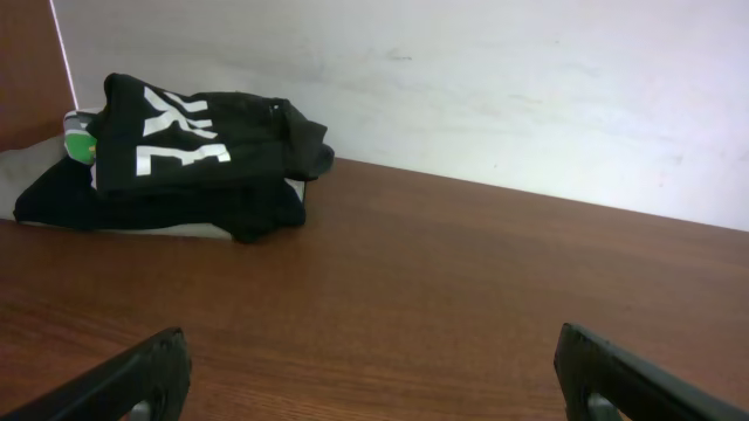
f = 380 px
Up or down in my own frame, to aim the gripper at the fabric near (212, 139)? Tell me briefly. Move the gripper down.
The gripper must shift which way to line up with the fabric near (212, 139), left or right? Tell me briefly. I'd say left.
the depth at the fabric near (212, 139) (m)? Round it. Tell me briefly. About 0.40 meters from the camera.
